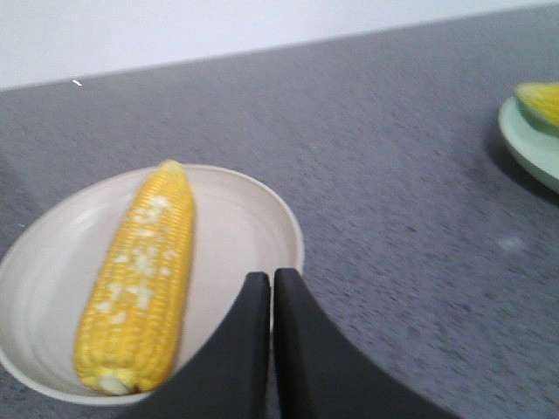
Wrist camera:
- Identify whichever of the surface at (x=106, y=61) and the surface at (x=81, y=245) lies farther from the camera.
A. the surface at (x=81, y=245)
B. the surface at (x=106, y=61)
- B. the surface at (x=106, y=61)
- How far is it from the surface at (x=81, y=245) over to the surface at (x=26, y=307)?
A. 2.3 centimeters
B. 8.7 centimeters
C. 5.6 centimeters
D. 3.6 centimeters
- C. 5.6 centimeters
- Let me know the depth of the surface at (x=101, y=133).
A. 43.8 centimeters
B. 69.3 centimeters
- A. 43.8 centimeters
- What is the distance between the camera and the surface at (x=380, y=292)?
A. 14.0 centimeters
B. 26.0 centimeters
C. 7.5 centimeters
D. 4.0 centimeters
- B. 26.0 centimeters
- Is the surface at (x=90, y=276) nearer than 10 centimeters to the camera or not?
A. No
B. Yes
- A. No
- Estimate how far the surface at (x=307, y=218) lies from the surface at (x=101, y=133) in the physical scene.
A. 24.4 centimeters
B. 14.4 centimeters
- A. 24.4 centimeters
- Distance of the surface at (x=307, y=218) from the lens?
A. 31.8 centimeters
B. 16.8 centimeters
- A. 31.8 centimeters
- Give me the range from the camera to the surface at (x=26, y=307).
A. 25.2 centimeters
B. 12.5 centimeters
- A. 25.2 centimeters
